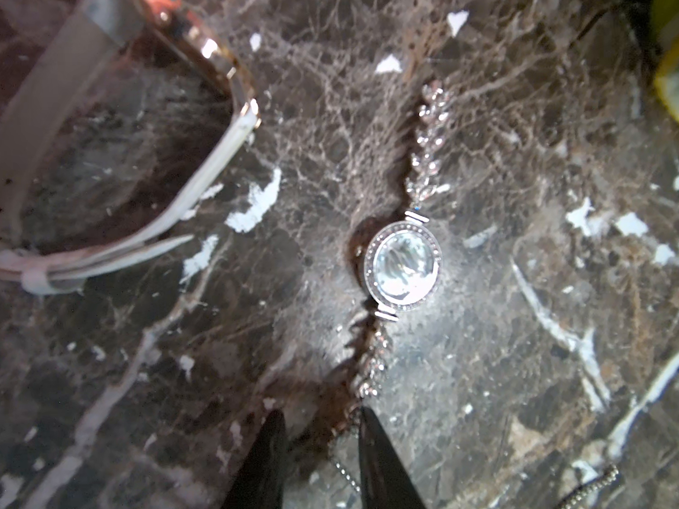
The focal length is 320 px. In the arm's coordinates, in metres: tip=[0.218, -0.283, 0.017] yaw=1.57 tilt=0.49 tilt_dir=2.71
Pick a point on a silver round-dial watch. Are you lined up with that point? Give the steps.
Silver round-dial watch: pixel (402, 267)
Going straight down, the gripper lands at: (316, 415)
Error right in the image ≈ 0.029 m
Error up in the image ≈ 0.044 m
Image right, in the arm's axes = (cos(yaw), sin(yaw)) = (cos(1.57), sin(1.57)) = (0.001, 1.000)
Image up, in the arm's axes = (-sin(yaw), cos(yaw)) = (-1.000, 0.001)
Move = error right · image right + error up · image up = 0.029 · (0.001, 1.000) + 0.044 · (-1.000, 0.001) = (-0.044, 0.029) m
New position = tip + move = (0.218, -0.283) + (-0.044, 0.029) = (0.174, -0.254) m
Distance to move = √((-0.044)² + 0.029²) = 0.053 m
Lined up (within 0.02 m)? 0.053 ≥ 0.02, so no
